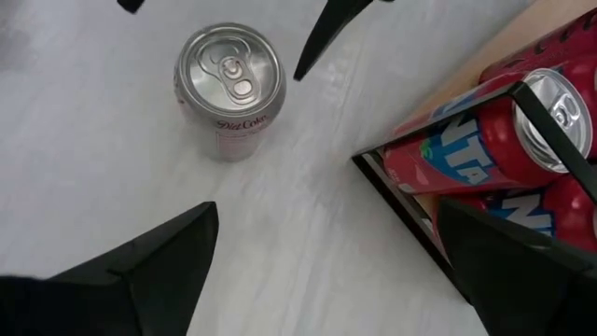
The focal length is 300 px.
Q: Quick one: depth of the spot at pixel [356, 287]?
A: 0.281 metres
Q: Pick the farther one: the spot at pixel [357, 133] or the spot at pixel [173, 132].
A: The spot at pixel [357, 133]
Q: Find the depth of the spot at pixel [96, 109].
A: 0.247 metres
